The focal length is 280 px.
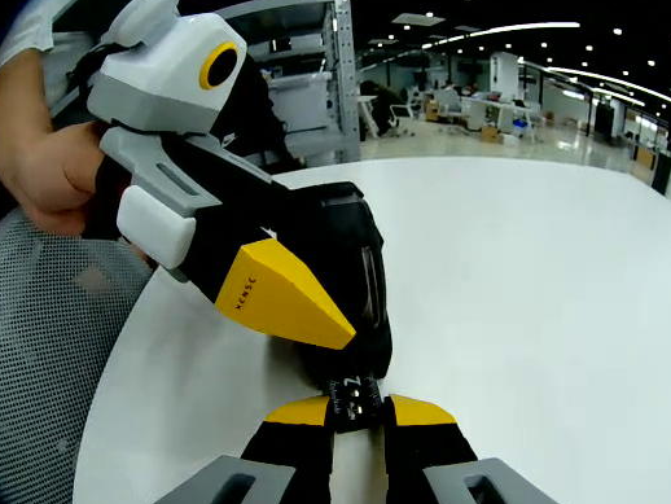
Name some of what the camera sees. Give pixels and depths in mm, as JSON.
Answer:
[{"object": "blade", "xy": [358, 398], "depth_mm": 116}]

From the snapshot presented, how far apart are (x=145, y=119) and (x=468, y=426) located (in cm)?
21.3

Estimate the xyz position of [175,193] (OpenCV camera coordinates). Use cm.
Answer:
(-6.1, -2.2, 8.9)

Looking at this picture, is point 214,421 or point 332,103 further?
point 332,103

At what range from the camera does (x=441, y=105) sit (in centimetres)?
426.0

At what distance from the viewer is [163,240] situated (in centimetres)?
8.6

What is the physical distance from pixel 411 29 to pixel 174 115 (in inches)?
255.90

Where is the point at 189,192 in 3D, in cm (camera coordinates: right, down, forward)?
(-6.0, -2.4, 9.9)

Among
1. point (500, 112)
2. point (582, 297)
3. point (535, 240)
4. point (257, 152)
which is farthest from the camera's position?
point (500, 112)

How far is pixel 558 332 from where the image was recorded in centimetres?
14.0

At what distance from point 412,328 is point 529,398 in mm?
91

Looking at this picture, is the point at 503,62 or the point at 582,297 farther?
the point at 503,62

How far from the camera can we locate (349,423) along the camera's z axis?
0.358ft

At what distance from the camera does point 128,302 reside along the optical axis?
0.759 ft

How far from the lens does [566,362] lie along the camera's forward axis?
11.9 cm

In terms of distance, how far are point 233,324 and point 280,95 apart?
1.133 metres

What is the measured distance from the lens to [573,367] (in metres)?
0.114

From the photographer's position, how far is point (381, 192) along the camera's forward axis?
0.375 meters
